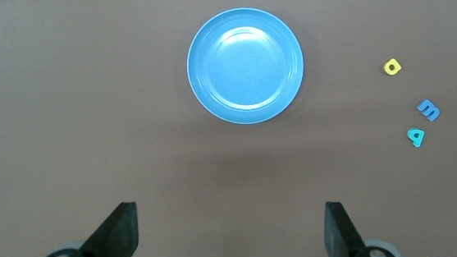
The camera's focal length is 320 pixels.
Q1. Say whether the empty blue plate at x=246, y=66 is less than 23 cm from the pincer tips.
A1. No.

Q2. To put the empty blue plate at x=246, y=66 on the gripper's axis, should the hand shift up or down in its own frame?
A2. Up.

